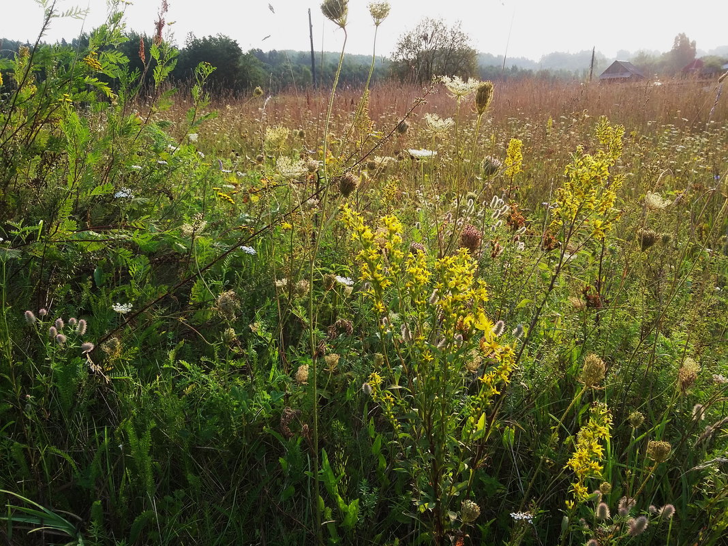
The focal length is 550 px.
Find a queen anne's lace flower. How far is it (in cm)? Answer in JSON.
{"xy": [460, 86], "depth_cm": 110.5}
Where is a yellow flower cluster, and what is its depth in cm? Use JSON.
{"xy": [592, 185], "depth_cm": 96.7}
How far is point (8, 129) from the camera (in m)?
1.148
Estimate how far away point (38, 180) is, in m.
1.151
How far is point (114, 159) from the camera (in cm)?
117.7
